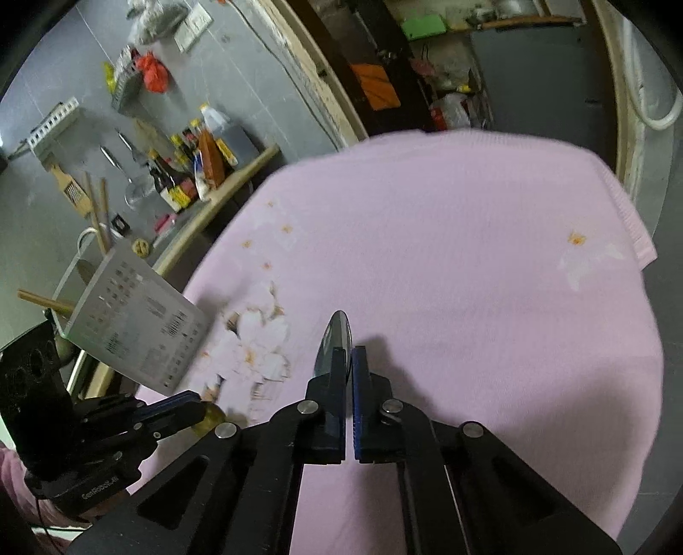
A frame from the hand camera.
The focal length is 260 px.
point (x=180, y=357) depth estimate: 23.1 centimetres.
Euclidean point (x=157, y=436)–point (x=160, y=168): 93.2 centimetres.
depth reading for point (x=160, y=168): 68.6 centimetres.
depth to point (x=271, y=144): 69.4 centimetres.
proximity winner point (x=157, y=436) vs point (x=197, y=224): Point (x=157, y=436).
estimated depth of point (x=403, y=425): 6.9 centimetres.
